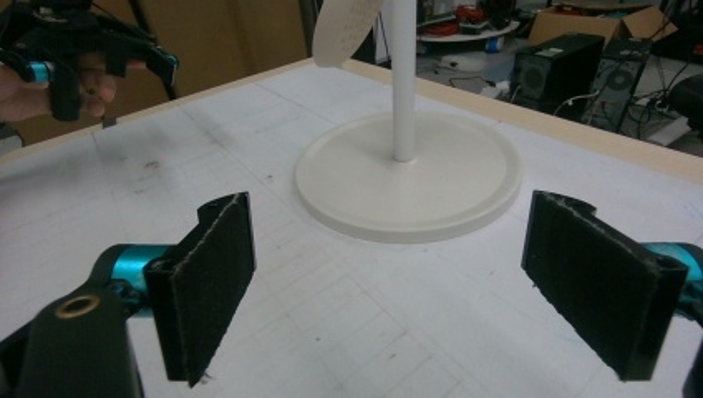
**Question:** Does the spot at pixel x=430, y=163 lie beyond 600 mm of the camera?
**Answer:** no

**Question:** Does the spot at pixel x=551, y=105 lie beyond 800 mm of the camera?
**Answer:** yes

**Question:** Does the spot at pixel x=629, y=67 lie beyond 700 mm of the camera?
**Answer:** yes

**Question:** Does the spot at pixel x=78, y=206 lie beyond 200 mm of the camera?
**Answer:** yes

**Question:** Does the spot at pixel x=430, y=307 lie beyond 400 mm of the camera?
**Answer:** no

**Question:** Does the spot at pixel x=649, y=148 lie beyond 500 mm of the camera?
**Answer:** no

